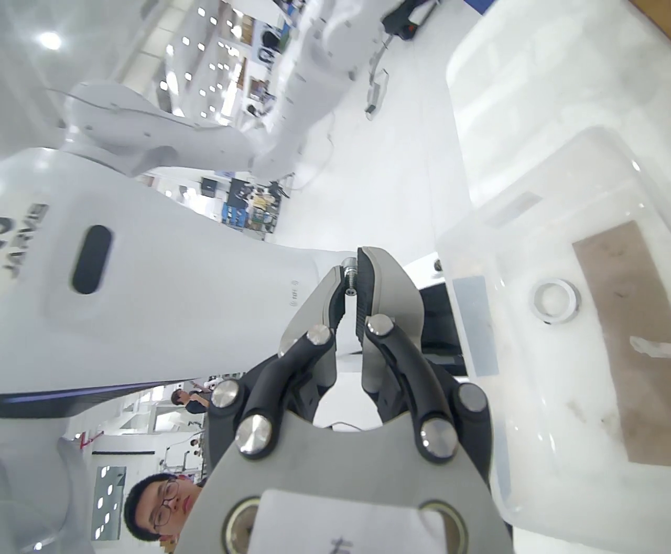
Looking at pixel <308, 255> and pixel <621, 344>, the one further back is pixel <308, 255>.
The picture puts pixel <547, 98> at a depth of thirty-one centimetres.
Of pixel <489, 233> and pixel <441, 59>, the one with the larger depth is pixel <441, 59>.
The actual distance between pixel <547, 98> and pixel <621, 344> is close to thirty centimetres.
